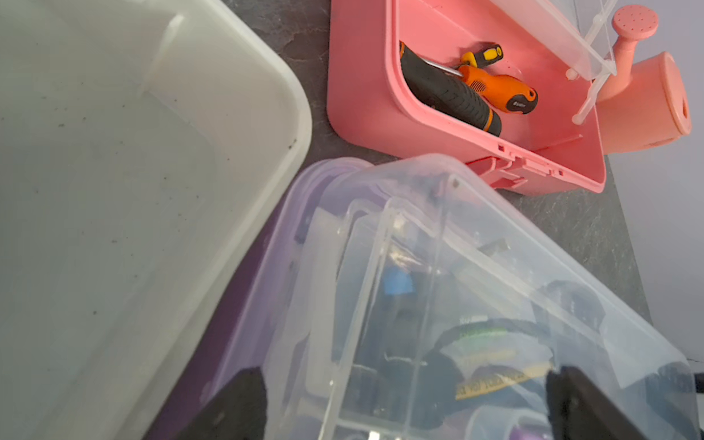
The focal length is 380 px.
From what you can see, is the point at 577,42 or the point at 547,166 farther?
the point at 577,42

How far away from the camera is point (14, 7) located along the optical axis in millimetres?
158

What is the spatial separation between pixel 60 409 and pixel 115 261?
48mm

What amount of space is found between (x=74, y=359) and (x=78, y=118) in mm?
85

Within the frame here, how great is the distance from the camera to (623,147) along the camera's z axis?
432mm

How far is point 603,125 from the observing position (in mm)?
420

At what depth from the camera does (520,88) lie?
1.087ft

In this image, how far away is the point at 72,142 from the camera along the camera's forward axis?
0.16 m

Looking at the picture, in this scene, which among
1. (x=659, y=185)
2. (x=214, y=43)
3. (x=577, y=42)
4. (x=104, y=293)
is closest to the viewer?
(x=214, y=43)

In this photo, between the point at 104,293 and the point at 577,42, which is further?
the point at 577,42

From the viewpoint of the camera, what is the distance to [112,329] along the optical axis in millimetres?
166

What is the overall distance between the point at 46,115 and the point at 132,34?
4.3 centimetres

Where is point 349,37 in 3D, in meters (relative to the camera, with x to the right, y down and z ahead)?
(0.000, -0.098, 0.212)

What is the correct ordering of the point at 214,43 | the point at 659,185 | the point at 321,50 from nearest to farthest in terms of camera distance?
the point at 214,43, the point at 321,50, the point at 659,185

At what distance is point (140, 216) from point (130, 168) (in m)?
0.02

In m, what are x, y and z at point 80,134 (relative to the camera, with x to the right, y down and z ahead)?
(-0.106, -0.033, 0.165)

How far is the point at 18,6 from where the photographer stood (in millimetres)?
158

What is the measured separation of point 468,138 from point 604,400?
148mm

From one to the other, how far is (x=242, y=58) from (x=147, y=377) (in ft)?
0.33

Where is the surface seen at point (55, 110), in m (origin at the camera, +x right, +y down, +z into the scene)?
(-0.113, -0.041, 0.161)

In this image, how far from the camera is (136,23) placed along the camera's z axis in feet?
0.50

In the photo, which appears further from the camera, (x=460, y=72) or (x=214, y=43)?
(x=460, y=72)

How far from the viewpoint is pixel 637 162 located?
0.54 metres
